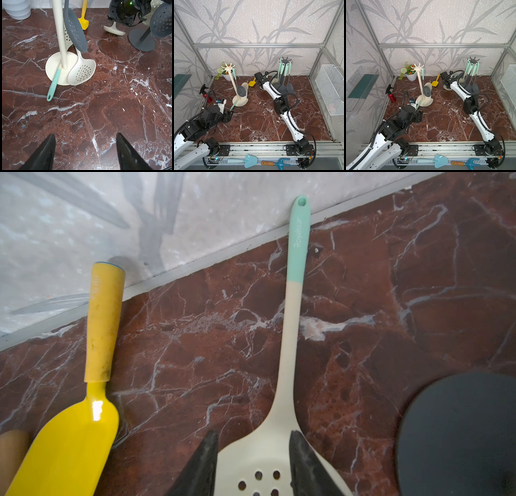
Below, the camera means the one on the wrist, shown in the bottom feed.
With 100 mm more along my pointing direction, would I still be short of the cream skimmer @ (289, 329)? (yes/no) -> no
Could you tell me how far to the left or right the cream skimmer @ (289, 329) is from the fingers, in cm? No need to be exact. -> right: 3
